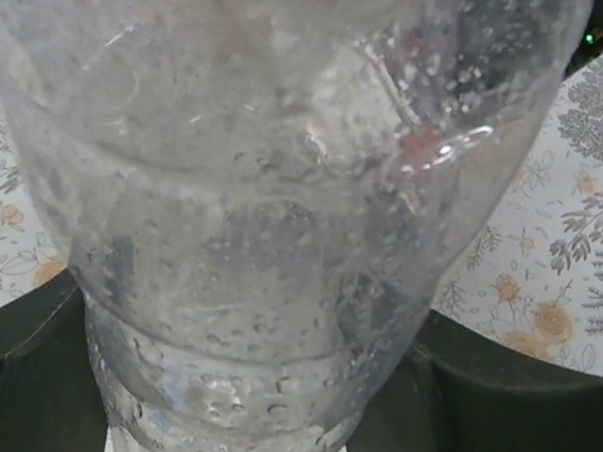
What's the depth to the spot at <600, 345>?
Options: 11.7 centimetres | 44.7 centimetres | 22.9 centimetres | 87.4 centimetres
44.7 centimetres

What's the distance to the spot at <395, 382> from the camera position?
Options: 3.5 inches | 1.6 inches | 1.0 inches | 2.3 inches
3.5 inches

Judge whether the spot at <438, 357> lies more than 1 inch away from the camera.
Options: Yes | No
Yes

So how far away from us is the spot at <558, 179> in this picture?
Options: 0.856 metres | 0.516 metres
0.516 metres

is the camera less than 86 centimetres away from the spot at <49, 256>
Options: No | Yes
Yes

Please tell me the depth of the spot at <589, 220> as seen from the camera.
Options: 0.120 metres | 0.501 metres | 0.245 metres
0.501 metres

